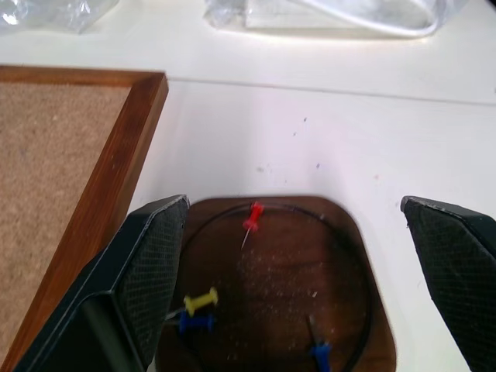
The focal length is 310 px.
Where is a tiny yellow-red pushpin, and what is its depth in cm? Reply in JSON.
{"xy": [194, 304], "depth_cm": 13.7}
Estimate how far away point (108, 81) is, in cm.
22.0
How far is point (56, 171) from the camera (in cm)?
16.9
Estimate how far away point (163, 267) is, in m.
0.078
